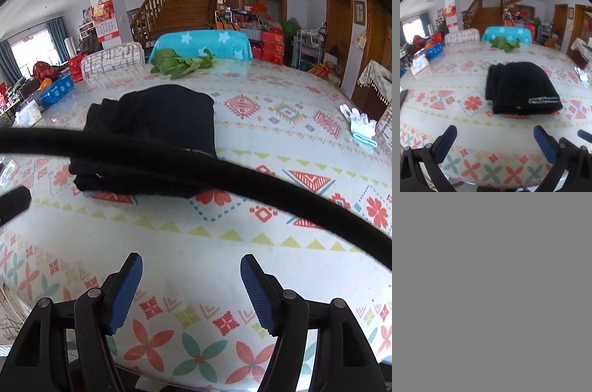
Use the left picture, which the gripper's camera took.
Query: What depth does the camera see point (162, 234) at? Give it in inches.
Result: That's 7 inches.
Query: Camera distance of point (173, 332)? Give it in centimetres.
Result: Roughly 13 centimetres.
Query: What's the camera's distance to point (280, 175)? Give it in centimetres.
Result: Depth: 22 centimetres.
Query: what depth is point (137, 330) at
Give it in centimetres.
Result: I'd say 13 centimetres.
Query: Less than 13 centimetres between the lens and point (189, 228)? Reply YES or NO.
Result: NO.
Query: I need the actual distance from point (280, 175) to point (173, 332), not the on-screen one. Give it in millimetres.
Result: It comes to 210 millimetres.
